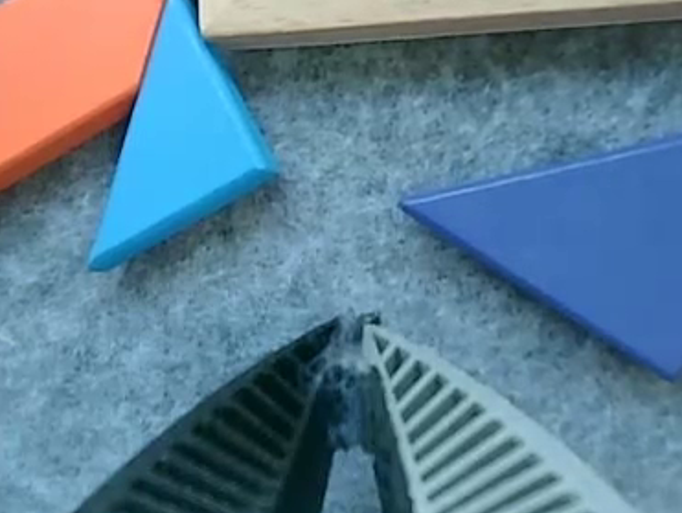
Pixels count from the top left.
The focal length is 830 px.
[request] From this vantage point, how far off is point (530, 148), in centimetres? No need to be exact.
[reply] 13 cm.
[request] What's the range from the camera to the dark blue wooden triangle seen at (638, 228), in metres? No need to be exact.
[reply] 0.12 m.
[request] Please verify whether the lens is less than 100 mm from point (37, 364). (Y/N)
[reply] N.
